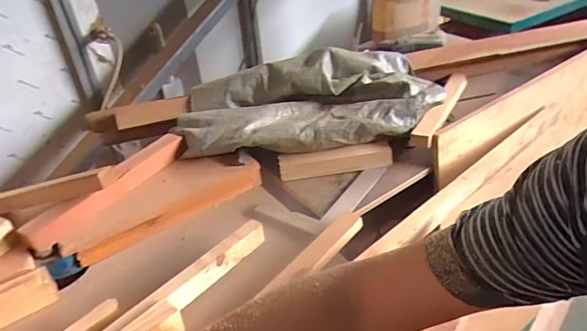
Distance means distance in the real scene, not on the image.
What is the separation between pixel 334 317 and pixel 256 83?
2.642ft

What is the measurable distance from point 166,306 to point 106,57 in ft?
4.725

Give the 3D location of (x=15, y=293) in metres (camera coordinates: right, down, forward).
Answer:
(-0.448, 0.206, 0.711)

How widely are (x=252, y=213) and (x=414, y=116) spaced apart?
1.381 feet

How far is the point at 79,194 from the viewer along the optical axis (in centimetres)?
79.0

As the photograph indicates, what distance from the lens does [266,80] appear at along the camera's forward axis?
1.117 metres

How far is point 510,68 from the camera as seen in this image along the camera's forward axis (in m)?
1.277

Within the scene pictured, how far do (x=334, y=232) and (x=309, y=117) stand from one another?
1.131 feet

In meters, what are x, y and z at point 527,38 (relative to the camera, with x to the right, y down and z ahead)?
(0.676, -0.365, 1.271)

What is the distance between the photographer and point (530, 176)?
0.307m

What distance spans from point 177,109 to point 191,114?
72mm

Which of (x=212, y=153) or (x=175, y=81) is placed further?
(x=175, y=81)

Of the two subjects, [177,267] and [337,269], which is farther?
[177,267]

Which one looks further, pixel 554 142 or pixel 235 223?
pixel 554 142

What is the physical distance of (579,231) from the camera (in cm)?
26.3

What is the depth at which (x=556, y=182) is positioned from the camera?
279mm

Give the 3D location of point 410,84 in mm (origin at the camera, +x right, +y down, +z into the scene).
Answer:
(280, -193, 1052)

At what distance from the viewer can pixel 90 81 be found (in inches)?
71.25

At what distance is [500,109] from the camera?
1032 millimetres

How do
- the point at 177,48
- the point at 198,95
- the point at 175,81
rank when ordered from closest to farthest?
the point at 198,95 → the point at 177,48 → the point at 175,81

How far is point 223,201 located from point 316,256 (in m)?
0.260

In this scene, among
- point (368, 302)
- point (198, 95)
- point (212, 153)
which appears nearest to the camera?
point (368, 302)

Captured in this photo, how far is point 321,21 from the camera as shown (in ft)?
8.461
